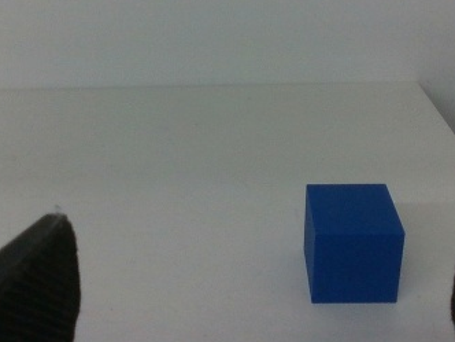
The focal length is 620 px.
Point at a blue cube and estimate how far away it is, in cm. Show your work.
Position in the image: (354, 232)
Endpoints: (354, 184), (354, 301)
Apparent size = 301 − 184 = 117 px
Real size ≈ 6.7 cm
Distance = focal length × real size ÷ apparent size = 620 × 6.7 ÷ 117 = 35.5 cm
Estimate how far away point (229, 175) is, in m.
0.498
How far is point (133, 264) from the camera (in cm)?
39.9
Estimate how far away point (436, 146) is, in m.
0.537
